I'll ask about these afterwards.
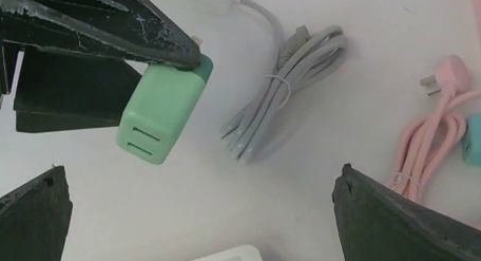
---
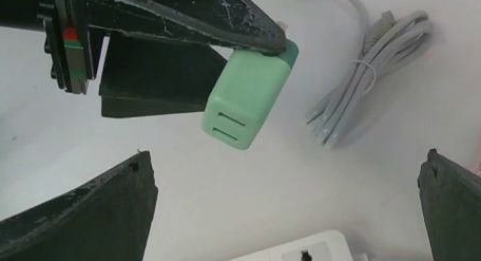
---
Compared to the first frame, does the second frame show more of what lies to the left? yes
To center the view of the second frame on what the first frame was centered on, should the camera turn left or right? right
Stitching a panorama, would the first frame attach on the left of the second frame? no
